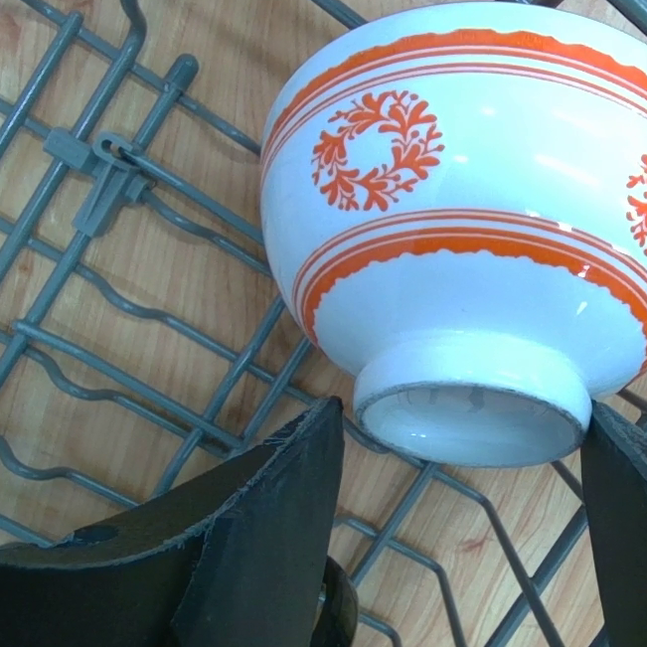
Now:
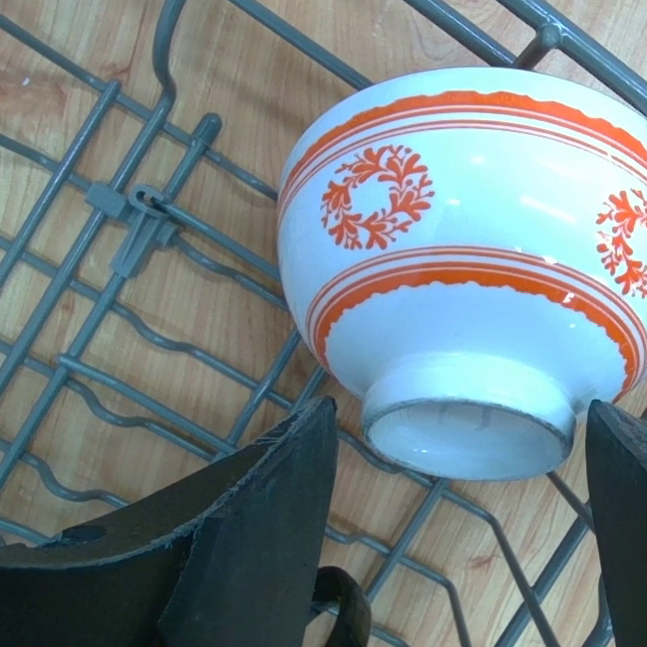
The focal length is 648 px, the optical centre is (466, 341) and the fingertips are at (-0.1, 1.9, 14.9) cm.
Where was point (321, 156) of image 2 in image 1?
[312, 102]
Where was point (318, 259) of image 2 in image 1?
[307, 221]
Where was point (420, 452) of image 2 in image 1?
[418, 437]
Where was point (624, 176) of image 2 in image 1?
out of view
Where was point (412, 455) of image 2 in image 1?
[409, 440]
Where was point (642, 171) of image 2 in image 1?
out of view
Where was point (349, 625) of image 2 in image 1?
[335, 615]
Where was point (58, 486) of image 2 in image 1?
[17, 463]
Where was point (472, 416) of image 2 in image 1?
[464, 395]
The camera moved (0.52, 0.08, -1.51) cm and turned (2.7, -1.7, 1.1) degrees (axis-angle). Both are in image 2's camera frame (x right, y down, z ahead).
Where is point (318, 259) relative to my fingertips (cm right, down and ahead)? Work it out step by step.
In image 1: (307, 221)
Lens distortion: small
Without the rotation = (307, 221) rotated by (-2.7, 1.7, -1.1) degrees = (326, 256)
Parallax in x = 326 - 318 = 8 px, too small to triangulate
Estimated depth: about 13.4 cm
Right of the camera = (x - centre x) * depth / focal length = (318 - 466) * 13.4 / 648 = -3.1 cm
Down from the camera = (y - centre y) * depth / focal length = (259 - 341) * 13.4 / 648 = -1.7 cm
Offset = (right, down, depth) - fingertips = (-3.1, -1.7, 13.4) - (-0.1, 1.9, 14.9) = (-3.0, -3.6, -1.5) cm
Would closing now pinch that exact spot? no
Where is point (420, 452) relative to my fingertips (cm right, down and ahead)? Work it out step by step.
In image 1: (418, 437)
Lens distortion: small
Without the rotation = (418, 437) rotated by (-2.7, 1.7, -1.1) degrees = (439, 469)
Parallax in x = 439 - 420 = 19 px
Pixels from centre = 439 - 466 = -27 px
Depth = (focal length * move right - pixels from centre * move ahead) / parallax = (648 * 0.52 - (-27) * (-1.51)) / 19 = (336.96 - 40.77) / 19 = 296.19 / 19 = 15.6 cm
Right of the camera = (x - centre x) * depth / focal length = (420 - 466) * 15.6 / 648 = -1.1 cm
Down from the camera = (y - centre y) * depth / focal length = (452 - 341) * 15.6 / 648 = 2.7 cm
Offset = (right, down, depth) - fingertips = (-1.1, 2.7, 15.6) - (-0.1, 1.9, 14.9) = (-1.0, 0.8, 0.7) cm
Would closing now pinch that exact spot? maybe
